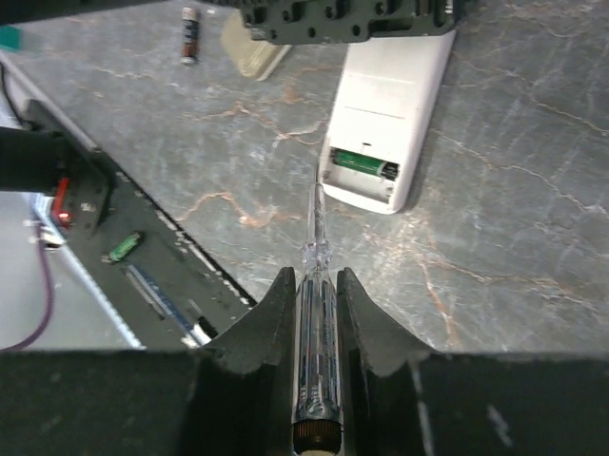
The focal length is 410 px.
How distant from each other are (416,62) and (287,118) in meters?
0.10

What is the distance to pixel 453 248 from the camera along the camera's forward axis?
0.694 feet

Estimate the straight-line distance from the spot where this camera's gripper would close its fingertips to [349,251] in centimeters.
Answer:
10.2

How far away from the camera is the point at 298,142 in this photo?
0.27m

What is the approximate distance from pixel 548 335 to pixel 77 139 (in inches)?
17.74

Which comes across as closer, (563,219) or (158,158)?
(563,219)

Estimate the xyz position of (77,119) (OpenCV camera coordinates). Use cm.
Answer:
(-23.6, -11.4, 43.9)

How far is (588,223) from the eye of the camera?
0.577 ft

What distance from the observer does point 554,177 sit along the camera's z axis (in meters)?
0.18

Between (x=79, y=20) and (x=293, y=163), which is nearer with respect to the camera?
(x=293, y=163)

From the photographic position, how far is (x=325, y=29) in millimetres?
155

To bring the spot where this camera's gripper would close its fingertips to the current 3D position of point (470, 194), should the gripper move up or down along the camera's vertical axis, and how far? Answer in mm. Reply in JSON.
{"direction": "up", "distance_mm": 34}

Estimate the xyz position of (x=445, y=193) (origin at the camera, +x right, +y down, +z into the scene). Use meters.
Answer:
(0.075, -0.018, 0.213)

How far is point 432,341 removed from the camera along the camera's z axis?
0.22m

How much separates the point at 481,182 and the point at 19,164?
406mm

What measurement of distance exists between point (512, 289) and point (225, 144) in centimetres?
21.6

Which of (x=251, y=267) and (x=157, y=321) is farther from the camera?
(x=157, y=321)

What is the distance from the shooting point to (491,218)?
0.20m

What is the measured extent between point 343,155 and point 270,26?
0.278ft

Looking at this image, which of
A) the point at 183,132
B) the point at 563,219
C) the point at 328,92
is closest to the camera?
the point at 563,219

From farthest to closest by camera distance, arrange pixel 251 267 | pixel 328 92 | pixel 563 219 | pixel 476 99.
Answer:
pixel 251 267 > pixel 328 92 > pixel 476 99 > pixel 563 219

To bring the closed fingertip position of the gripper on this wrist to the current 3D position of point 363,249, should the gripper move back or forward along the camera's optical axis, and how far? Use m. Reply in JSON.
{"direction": "forward", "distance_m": 0.094}

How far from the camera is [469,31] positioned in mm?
203

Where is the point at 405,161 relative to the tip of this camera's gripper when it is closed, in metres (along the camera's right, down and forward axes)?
(0.047, -0.051, 0.059)

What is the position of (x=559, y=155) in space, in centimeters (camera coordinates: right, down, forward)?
(11.7, -3.3, 18.2)

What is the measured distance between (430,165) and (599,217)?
81 millimetres

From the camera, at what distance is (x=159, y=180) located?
35.8cm
